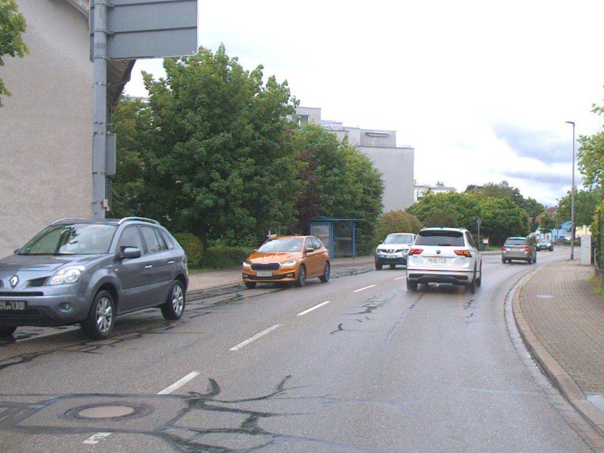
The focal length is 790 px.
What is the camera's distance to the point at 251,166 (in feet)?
106

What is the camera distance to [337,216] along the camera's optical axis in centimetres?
4900

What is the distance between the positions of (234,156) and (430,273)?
14.7 m

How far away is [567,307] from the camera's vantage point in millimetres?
16165

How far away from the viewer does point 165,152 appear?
3230 cm

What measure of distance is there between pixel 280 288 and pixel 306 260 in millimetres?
1684

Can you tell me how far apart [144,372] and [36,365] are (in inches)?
54.4

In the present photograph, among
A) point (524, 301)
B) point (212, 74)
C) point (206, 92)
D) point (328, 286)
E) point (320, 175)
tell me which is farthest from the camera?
point (320, 175)

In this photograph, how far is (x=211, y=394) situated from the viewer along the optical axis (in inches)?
292

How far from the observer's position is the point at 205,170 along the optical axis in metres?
32.1

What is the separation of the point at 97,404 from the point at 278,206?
26.2 meters

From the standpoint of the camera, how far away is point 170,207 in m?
32.6

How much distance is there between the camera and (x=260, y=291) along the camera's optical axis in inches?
820

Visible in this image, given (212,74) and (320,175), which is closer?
(212,74)

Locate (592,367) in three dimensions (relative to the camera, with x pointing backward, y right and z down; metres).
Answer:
(-8.98, 3.35, 1.55)

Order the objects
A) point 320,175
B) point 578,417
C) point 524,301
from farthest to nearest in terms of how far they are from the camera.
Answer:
point 320,175 → point 524,301 → point 578,417

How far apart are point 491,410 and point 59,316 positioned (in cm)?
650

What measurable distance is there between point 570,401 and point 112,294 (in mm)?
6734

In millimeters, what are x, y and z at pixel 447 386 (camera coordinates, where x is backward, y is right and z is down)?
(-8045, 1491, 1556)

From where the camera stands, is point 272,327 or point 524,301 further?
point 524,301

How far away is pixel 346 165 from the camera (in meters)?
49.9

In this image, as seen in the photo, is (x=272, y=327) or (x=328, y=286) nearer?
(x=272, y=327)

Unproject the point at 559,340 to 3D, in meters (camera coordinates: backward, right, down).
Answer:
(-11.24, 3.70, 1.56)
